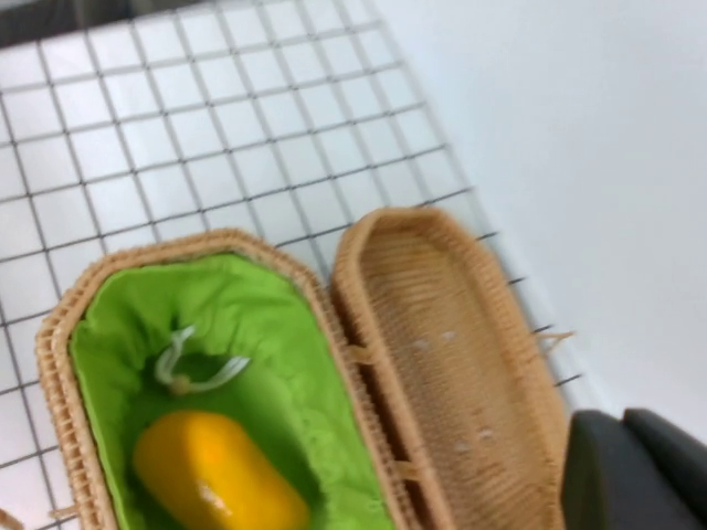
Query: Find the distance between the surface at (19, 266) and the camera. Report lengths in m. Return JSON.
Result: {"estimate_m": 0.512}
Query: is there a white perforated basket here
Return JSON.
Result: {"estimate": false}
